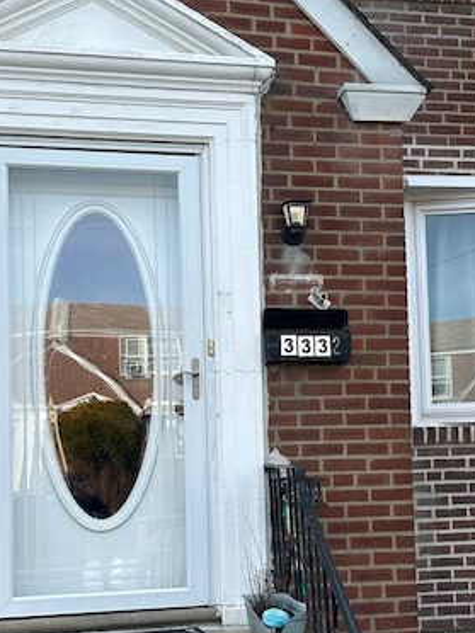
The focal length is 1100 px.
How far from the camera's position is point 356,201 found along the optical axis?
16.7ft

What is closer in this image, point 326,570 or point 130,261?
point 326,570

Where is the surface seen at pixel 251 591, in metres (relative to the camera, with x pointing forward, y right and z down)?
(4.64, 0.06, 1.17)

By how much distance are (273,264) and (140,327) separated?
2.15 ft

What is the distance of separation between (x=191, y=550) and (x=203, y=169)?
66.2 inches

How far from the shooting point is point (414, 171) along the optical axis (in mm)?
6724

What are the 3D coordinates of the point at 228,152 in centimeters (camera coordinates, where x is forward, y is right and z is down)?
(495, -3, -72)

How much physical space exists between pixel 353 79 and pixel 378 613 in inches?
95.6

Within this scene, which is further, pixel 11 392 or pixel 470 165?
pixel 470 165

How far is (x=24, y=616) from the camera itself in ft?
14.9

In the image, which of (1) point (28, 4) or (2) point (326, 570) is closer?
(2) point (326, 570)

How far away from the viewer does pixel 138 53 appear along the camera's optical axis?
16.1ft

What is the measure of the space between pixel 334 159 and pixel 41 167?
1309 mm

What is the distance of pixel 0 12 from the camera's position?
4813mm

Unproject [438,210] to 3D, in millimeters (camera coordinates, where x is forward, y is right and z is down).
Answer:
(6859, 1249, -657)

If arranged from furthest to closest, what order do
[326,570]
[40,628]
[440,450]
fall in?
[440,450] → [40,628] → [326,570]

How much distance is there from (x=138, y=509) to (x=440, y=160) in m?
3.15

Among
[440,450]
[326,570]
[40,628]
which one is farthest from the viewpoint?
[440,450]

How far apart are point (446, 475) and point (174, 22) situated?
10.2 feet

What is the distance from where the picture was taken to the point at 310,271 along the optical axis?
16.4ft

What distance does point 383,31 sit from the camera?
6776 mm

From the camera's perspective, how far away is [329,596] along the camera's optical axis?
13.0 ft

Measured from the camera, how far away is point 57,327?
15.9 feet
